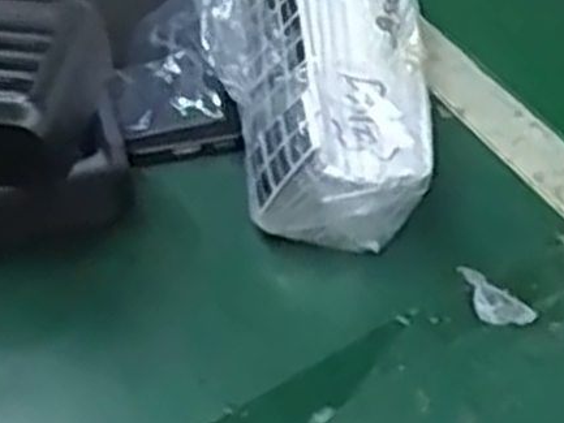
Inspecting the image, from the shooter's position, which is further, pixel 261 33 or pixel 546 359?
pixel 261 33

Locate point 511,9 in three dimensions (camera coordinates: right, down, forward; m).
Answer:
(0.241, -0.212, 1.081)

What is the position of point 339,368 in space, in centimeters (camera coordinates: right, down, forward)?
(2.7, 7.3, 49.3)

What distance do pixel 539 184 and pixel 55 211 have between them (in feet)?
0.857

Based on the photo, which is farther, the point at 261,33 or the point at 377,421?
the point at 261,33

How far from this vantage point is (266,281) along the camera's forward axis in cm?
52.5

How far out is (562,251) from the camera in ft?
1.773

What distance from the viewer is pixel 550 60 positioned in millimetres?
1076

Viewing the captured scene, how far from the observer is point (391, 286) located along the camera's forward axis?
0.526 metres

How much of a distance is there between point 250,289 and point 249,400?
0.061 metres

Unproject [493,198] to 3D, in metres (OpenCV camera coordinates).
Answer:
(0.113, -0.007, 0.561)

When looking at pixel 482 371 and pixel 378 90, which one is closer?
pixel 482 371

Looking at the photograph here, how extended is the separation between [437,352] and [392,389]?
0.099ft

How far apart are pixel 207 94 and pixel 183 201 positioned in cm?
7.5

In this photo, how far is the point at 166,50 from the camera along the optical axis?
1.966 feet

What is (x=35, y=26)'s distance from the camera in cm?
48.4

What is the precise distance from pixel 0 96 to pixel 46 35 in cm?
5.1

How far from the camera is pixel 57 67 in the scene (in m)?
0.468

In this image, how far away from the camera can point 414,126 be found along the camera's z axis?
531 millimetres

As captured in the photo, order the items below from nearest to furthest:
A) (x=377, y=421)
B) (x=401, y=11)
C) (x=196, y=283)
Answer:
1. (x=377, y=421)
2. (x=196, y=283)
3. (x=401, y=11)

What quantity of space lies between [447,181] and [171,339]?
175mm

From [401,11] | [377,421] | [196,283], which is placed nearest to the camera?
[377,421]

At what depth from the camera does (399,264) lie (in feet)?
1.758
